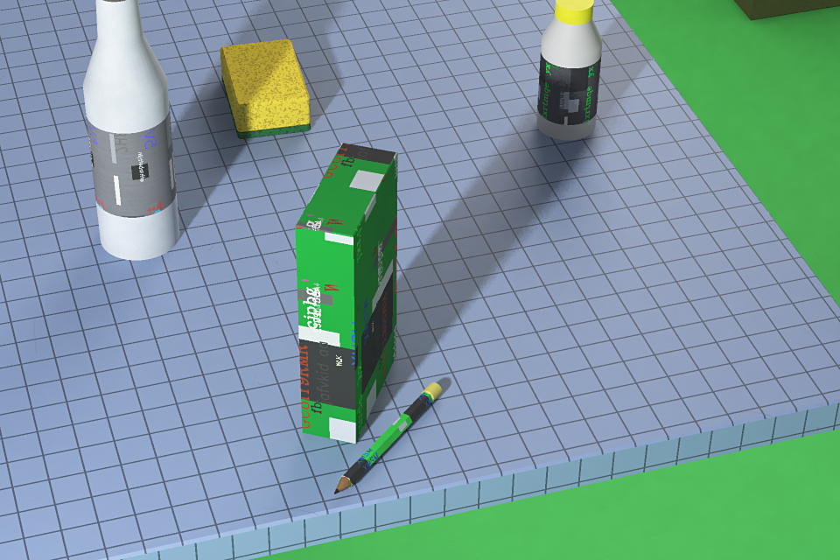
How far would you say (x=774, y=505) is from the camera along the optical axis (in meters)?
2.351

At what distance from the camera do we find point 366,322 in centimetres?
129.0

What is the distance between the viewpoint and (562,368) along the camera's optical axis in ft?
4.559

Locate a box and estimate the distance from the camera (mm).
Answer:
(347,290), 1245 mm

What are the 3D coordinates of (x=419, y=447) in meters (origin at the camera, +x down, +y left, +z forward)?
(0.112, 0.000, 1.326)

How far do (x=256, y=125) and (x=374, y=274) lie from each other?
34.6 cm

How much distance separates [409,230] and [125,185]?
22.1 cm

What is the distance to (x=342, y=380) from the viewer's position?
129.4 cm

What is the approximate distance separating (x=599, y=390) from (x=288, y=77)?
1.355 feet

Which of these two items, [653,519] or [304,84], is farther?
[653,519]

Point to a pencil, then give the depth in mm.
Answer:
(388,437), 1320 mm

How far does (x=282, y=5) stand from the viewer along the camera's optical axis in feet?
5.788

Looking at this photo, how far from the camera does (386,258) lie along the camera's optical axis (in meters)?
1.312

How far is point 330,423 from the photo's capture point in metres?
1.321

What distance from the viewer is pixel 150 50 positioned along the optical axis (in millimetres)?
1397

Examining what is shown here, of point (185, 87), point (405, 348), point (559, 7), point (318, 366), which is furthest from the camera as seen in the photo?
point (185, 87)

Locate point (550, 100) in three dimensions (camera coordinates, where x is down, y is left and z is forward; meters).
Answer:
(-0.144, -0.105, 1.589)

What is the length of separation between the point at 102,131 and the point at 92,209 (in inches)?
5.14

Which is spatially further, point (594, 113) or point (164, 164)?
point (594, 113)
